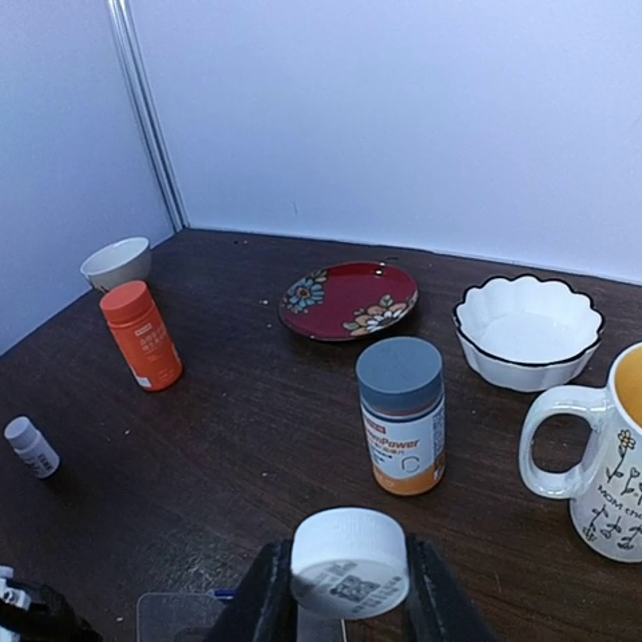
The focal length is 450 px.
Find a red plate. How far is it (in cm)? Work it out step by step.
Pixel: (349, 297)
Endpoints: (280, 318), (417, 284)
Size in pixels = sqrt((417 - 280)^2 + (318 - 284)^2) = 141 px
Physical size ≈ 15.7 cm
Distance = focal length * physical size / size in pixels = 450 * 15.7 / 141 = 50.1 cm
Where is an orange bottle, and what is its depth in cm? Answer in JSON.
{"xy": [141, 335], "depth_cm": 41.0}
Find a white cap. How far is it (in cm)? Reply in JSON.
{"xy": [349, 561], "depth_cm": 7.3}
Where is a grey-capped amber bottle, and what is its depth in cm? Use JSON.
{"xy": [401, 413], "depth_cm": 25.5}
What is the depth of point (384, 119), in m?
0.566
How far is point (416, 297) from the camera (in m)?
0.485
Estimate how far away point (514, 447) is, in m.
0.325
